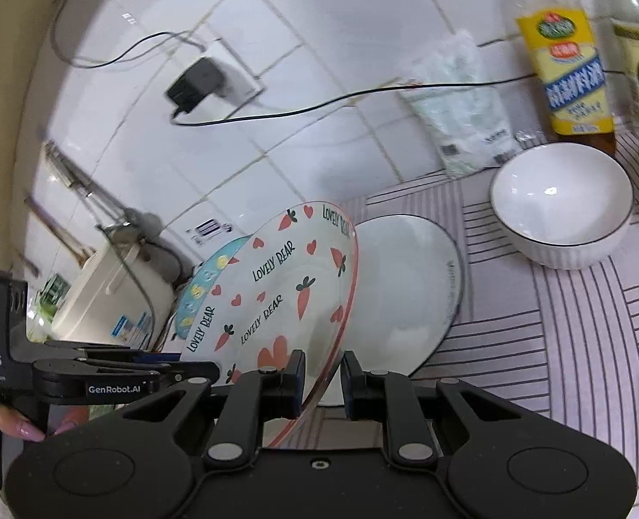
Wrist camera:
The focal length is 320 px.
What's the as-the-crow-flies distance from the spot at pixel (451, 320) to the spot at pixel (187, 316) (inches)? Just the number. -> 17.5
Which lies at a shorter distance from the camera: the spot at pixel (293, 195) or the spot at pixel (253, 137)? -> spot at pixel (253, 137)
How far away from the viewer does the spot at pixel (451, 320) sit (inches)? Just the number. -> 9.3
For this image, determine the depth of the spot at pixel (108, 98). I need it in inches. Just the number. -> 15.4
